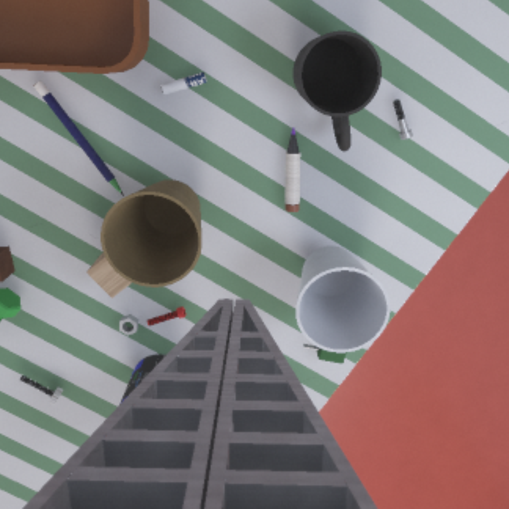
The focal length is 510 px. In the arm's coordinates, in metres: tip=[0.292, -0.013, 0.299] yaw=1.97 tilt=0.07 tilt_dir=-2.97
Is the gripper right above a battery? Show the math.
Battery: pixel (184, 84)
Spot straight below the gripper: (253, 139)
Gap right in the image ≈ -0.067 m
Gap up in the image ≈ 0.055 m
Image right, in the arm's axes = (cos(yaw), sin(yaw)) = (cos(1.97), sin(1.97)) = (-0.389, 0.921)
Image up, in the arm's axes = (-sin(yaw), cos(yaw)) = (-0.921, -0.389)
Move = gap right × image right + gap up × image up = -0.067 × (-0.389, 0.921) + 0.055 × (-0.921, -0.389) = (-0.025, -0.083) m
Target = tip + move = (0.292, -0.013) + (-0.025, -0.083) = (0.267, -0.096) m
Distance to move = √((-0.025)² + (-0.083)²) = 0.087 m
Lined up (within 0.02 m)? 0.087 ≥ 0.02, so no
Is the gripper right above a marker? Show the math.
Marker: pixel (292, 175)
Spot straight below the gripper: (253, 139)
Gap right in the image ≈ 0.041 m
Gap up in the image ≈ -0.035 m
Image right, in the arm's axes = (cos(yaw), sin(yaw)) = (cos(1.97), sin(1.97)) = (-0.389, 0.921)
Image up, in the arm's axes = (-sin(yaw), cos(yaw)) = (-0.921, -0.389)
Move = gap right × image right + gap up × image up = 0.041 × (-0.389, 0.921) + (-0.035) × (-0.921, -0.389) = (0.016, 0.051) m
Target = tip + move = (0.292, -0.013) + (0.016, 0.051) = (0.308, 0.038) m
Distance to move = √(0.016² + 0.051²) = 0.053 m
Lined up (within 0.02 m)? 0.053 ≥ 0.02, so no
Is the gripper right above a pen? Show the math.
Pen: pixel (77, 134)
Spot straight below the gripper: (253, 139)
Gap right in the image ≈ -0.177 m
Gap up in the image ≈ 0.005 m
Image right, in the arm's axes = (cos(yaw), sin(yaw)) = (cos(1.97), sin(1.97)) = (-0.389, 0.921)
Image up, in the arm's axes = (-sin(yaw), cos(yaw)) = (-0.921, -0.389)
Move = gap right × image right + gap up × image up = -0.177 × (-0.389, 0.921) + 0.005 × (-0.921, -0.389) = (0.064, -0.165) m
Target = tip + move = (0.292, -0.013) + (0.064, -0.165) = (0.356, -0.178) m
Distance to move = √(0.064² + (-0.165)²) = 0.177 m
Lined up (within 0.02 m)? 0.177 ≥ 0.02, so no
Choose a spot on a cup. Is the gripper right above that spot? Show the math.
Cup: pixel (154, 234)
Spot straight below the gripper: (253, 139)
Gap right in the image ≈ -0.103 m
Gap up in the image ≈ -0.099 m
Image right, in the arm's axes = (cos(yaw), sin(yaw)) = (cos(1.97), sin(1.97)) = (-0.389, 0.921)
Image up, in the arm's axes = (-sin(yaw), cos(yaw)) = (-0.921, -0.389)
Move = gap right × image right + gap up × image up = -0.103 × (-0.389, 0.921) + (-0.099) × (-0.921, -0.389) = (0.131, -0.056) m
Target = tip + move = (0.292, -0.013) + (0.131, -0.056) = (0.423, -0.069) m
Distance to move = √(0.131² + (-0.056)²) = 0.142 m
Lined up (within 0.02 m)? 0.142 ≥ 0.02, so no
